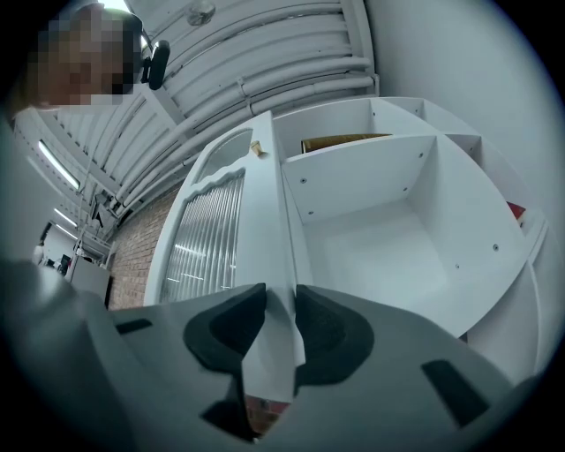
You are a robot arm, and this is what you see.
Query: Compare the point at (390, 272) with the point at (204, 125): which one is closer to the camera? Return JSON.
Result: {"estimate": "point at (390, 272)"}
Query: Judging from the image, how far is the point at (212, 155) from the point at (277, 320) (centimetres)? Return JSON.
Result: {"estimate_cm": 46.0}
Query: Check whether the distance from the camera to the point at (355, 156) is below 50 centimetres. Return JSON.
Result: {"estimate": true}
Query: The point at (277, 320) and the point at (292, 178): how much farther off is the second one (centimetres)? Return JSON.
Result: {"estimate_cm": 16.6}
Query: What is the depth separation between the point at (212, 155) and the point at (221, 110), the farther of the two (centimetres)? Return JSON.
Result: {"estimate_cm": 65.3}
